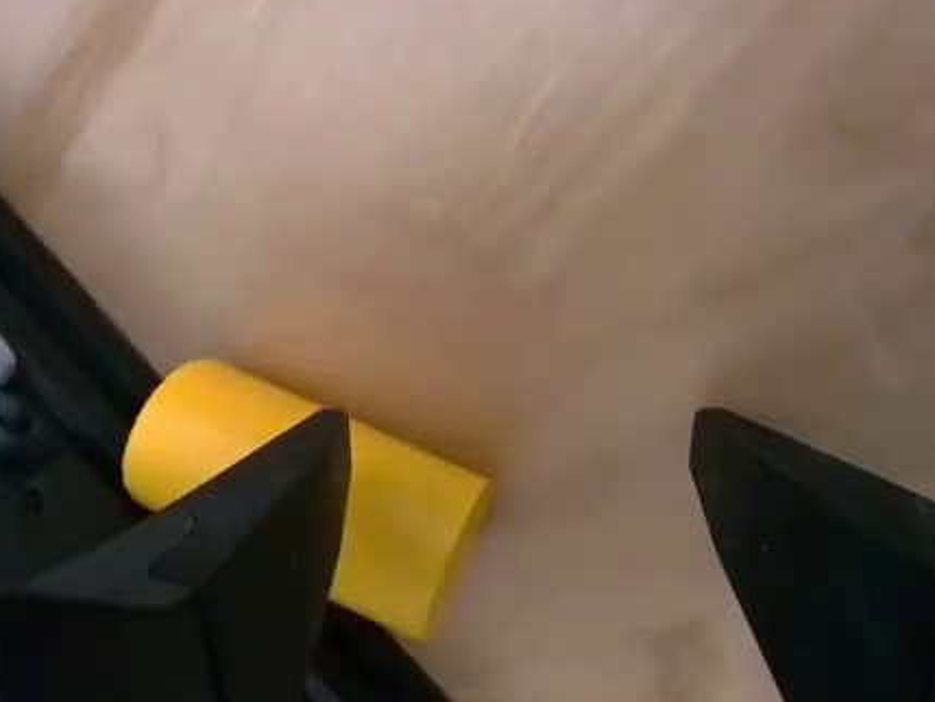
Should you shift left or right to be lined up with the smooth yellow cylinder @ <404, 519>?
Left.
